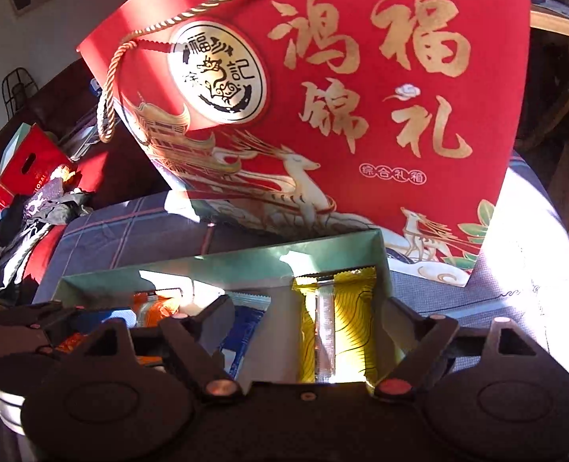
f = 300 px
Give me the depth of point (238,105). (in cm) 16.6 cm
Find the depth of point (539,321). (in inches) 6.4 in
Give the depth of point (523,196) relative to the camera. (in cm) 23.6 cm
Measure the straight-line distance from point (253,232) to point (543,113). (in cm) 81.2 cm
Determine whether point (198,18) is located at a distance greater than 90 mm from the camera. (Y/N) Y
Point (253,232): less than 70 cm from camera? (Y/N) Y
